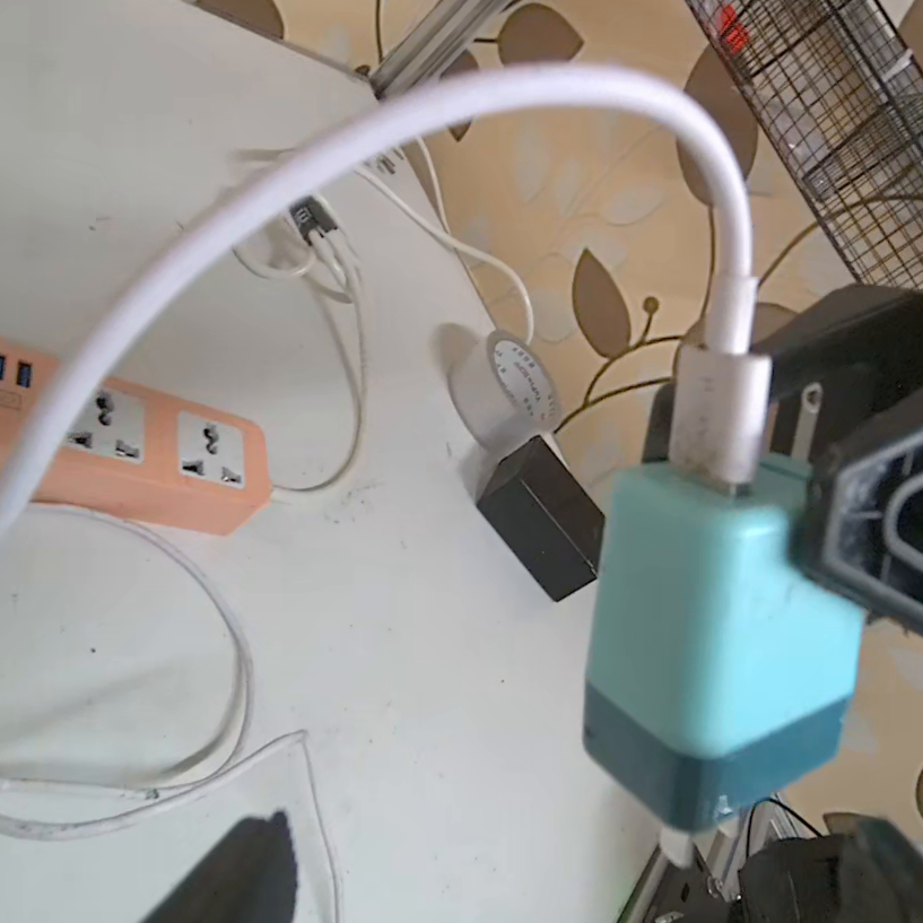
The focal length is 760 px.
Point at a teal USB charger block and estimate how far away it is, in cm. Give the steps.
Pixel: (724, 644)
Opposite edges: (702, 828), (744, 493)
Apparent size = sqrt((744 - 702)**2 + (828 - 493)**2) = 338 px
Actual size ~ 5.0 cm
Depth = focal length * actual size / apparent size = 760 * 5.0 / 338 = 11.2 cm
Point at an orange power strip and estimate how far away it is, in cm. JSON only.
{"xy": [159, 461], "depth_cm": 34.1}
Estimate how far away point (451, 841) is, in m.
0.41
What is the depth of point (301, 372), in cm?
49.1
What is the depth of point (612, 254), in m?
0.78
